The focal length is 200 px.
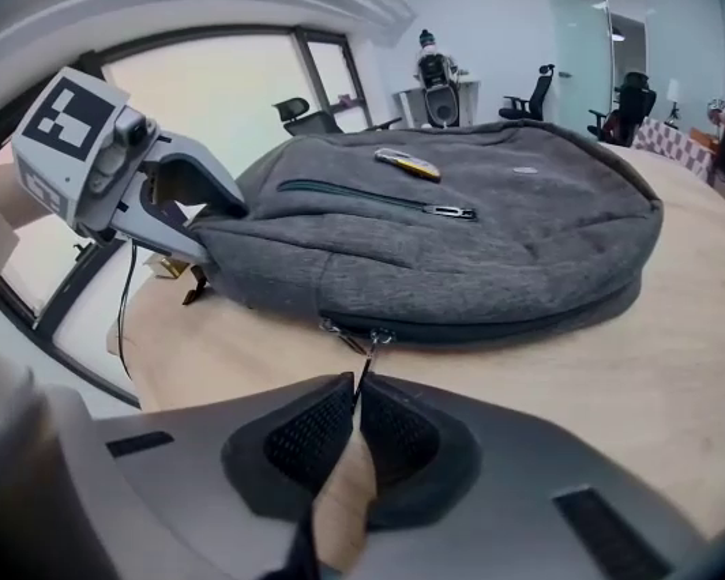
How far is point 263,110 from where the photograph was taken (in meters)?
1.038

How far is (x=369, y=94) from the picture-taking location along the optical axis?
1.862 m

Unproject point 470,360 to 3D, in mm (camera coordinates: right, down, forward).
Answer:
(63, 42, 111)

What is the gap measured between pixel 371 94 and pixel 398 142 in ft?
8.779

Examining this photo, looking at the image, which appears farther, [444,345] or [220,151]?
[220,151]

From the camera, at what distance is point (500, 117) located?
2.002 m

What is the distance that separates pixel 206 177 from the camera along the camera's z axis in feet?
0.465

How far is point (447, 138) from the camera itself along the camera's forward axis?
0.743 ft

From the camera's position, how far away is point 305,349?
0.150 m

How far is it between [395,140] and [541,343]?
293mm

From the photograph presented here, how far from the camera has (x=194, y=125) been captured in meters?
0.719

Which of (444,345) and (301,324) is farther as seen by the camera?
(301,324)

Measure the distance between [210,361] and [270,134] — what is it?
5.221ft

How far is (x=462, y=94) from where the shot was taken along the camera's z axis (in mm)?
1953

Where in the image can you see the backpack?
[470, 234]

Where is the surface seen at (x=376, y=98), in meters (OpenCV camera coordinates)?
(0.179, -2.307, 1.888)

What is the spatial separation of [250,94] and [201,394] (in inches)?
66.77

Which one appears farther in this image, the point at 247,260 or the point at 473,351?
the point at 247,260
